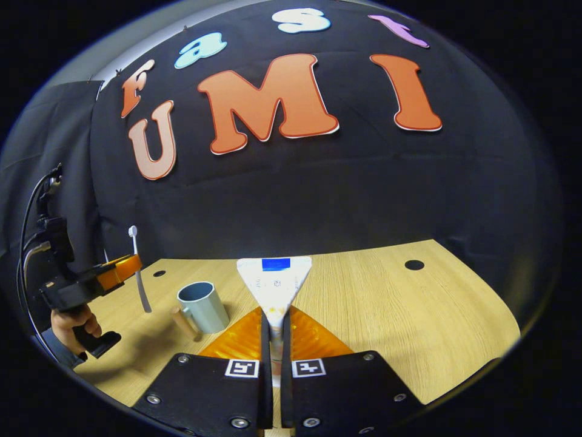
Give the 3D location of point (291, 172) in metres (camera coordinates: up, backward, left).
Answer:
(0.144, -0.521, -0.004)

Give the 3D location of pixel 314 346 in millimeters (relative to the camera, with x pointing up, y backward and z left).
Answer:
(-78, -84, -15)

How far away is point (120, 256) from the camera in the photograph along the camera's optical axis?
2.252 ft

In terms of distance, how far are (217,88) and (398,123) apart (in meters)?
0.548

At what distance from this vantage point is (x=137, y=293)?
0.433 metres

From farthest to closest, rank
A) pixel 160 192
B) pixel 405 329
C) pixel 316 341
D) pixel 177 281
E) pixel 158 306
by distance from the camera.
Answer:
pixel 160 192 → pixel 177 281 → pixel 158 306 → pixel 405 329 → pixel 316 341

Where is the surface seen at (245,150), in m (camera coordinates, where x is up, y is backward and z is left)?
(0.221, -0.520, 0.127)

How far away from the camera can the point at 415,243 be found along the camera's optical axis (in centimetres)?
50.5

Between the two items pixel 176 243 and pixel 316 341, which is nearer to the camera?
pixel 316 341

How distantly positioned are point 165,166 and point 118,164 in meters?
0.372

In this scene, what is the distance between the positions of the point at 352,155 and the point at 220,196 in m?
0.418

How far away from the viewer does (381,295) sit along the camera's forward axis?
31.7 cm

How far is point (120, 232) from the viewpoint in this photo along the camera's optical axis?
0.678 metres

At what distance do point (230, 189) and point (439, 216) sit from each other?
665 mm

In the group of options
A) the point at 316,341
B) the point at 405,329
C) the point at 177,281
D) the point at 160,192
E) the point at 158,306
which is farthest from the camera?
the point at 160,192

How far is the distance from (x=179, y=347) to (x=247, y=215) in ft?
1.508

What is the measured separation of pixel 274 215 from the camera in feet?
1.896

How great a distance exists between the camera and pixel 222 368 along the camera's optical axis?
55 mm

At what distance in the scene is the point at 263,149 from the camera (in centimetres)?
51.0

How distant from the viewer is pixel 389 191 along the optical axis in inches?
19.25

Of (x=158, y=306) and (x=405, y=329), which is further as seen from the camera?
(x=158, y=306)

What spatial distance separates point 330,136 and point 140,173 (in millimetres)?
747
